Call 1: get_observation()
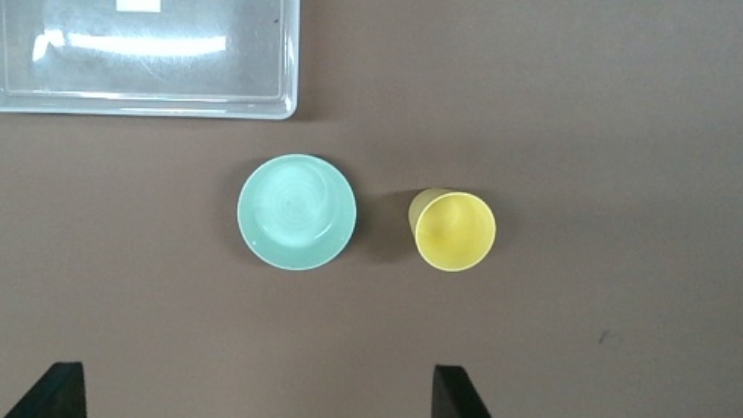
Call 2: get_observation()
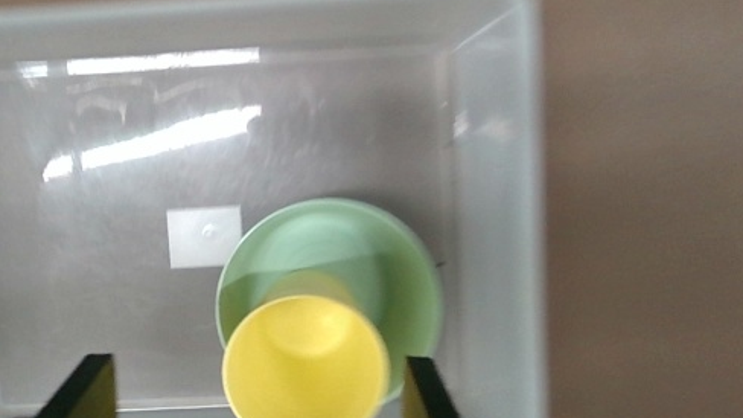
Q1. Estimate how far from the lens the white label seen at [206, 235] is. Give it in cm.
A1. 36 cm

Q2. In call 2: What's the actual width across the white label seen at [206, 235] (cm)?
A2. 5 cm

